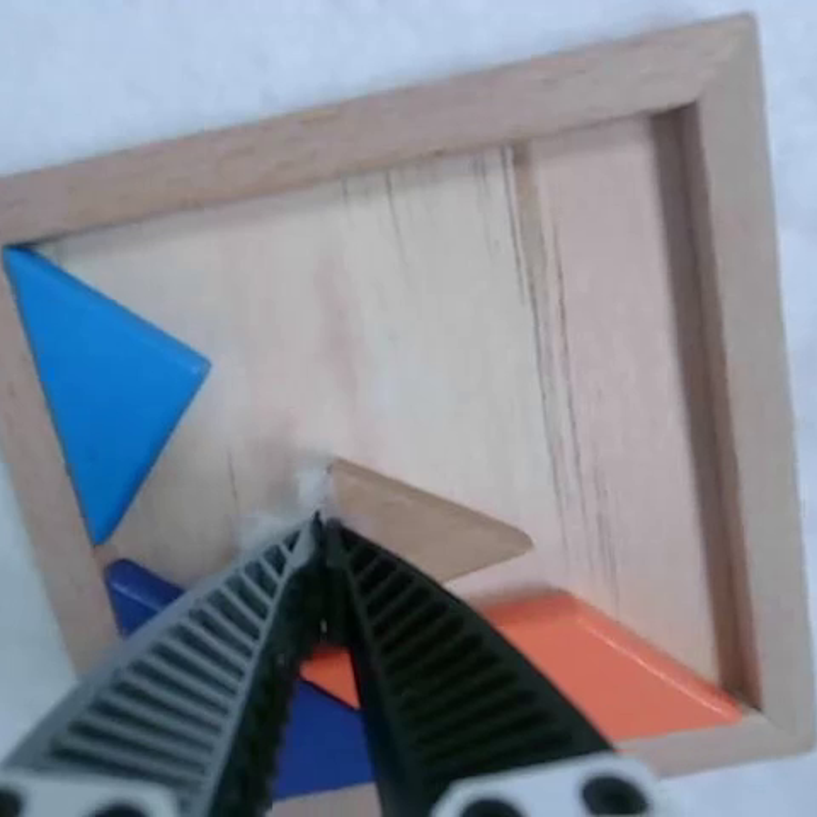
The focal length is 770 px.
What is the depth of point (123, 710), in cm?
8.8
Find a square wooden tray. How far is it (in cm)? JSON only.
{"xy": [336, 130], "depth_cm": 10.1}
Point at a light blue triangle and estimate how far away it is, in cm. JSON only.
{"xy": [96, 383], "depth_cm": 11.0}
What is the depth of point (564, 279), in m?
0.11
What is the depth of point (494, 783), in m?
0.08
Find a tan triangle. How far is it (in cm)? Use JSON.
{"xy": [421, 518], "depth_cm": 11.9}
